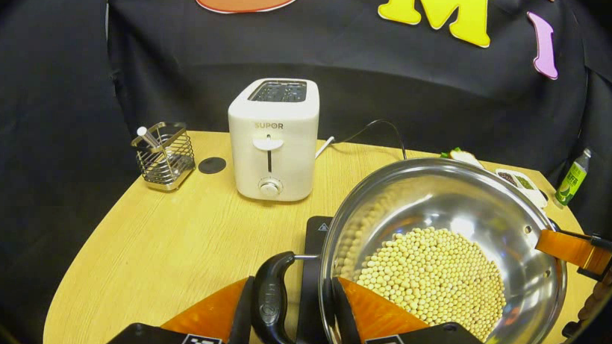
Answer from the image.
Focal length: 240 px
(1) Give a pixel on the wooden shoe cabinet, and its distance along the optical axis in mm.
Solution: Wooden shoe cabinet not visible
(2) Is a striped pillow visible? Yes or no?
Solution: No
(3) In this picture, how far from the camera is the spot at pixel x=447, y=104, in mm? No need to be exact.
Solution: 547 mm
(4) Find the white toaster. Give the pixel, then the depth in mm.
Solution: x=274, y=138, 276 mm
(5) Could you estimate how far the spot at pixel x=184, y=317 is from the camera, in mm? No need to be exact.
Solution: 78 mm
